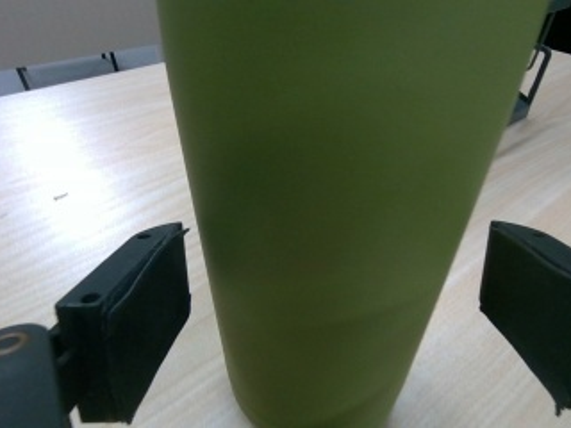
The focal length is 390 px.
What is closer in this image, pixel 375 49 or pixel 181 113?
pixel 375 49

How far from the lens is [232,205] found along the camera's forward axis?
0.081 m

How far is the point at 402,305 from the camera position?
7.8 centimetres

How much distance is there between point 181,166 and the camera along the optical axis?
0.945ft

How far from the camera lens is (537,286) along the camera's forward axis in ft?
0.248

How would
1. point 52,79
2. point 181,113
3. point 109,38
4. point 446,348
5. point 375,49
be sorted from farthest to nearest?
1. point 52,79
2. point 109,38
3. point 446,348
4. point 181,113
5. point 375,49

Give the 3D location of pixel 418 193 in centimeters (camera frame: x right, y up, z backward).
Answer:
(2.5, 0.4, -7.2)

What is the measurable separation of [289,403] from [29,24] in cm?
161.9

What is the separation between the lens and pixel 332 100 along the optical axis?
0.199 feet

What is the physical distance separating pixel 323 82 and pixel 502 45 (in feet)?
0.097

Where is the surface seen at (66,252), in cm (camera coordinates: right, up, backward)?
(-12.1, -2.1, -22.0)

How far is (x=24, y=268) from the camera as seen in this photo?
0.691 ft

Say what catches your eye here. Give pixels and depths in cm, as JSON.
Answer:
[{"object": "green bottle", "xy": [341, 204], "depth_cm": 7.1}]

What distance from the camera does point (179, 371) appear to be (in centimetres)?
16.7

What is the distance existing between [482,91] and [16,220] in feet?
0.871

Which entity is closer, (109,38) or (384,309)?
(384,309)

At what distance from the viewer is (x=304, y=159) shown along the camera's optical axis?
67 millimetres
